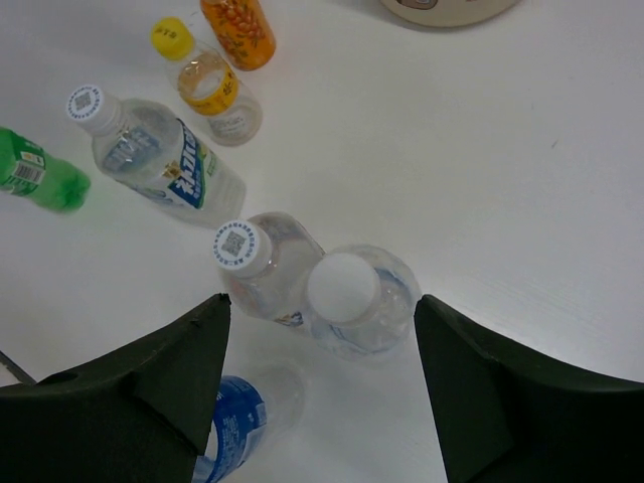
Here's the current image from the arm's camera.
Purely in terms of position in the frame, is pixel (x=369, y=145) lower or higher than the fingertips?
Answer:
higher
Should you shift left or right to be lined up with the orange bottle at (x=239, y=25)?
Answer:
left
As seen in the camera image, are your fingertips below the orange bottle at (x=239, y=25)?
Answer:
yes
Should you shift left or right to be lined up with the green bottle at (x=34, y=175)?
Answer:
left
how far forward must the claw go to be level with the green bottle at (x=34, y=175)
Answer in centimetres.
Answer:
25.0 cm
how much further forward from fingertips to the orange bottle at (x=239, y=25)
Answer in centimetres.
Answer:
36.9 cm
